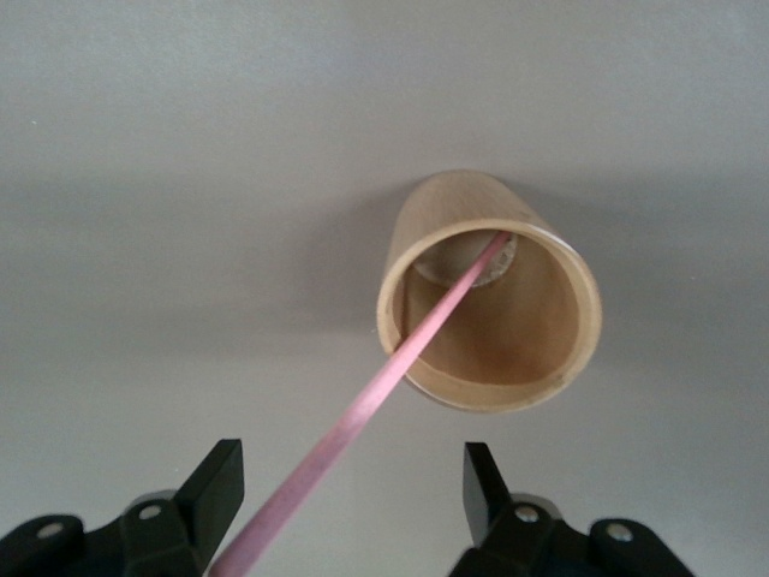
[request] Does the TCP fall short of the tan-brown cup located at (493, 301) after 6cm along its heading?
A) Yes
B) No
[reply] A
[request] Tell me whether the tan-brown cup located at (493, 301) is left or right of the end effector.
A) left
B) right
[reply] B
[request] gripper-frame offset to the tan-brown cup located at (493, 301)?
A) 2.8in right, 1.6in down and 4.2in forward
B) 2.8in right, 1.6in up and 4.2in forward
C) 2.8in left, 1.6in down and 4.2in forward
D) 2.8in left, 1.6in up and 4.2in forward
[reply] B
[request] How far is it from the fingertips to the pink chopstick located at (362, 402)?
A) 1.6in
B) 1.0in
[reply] B
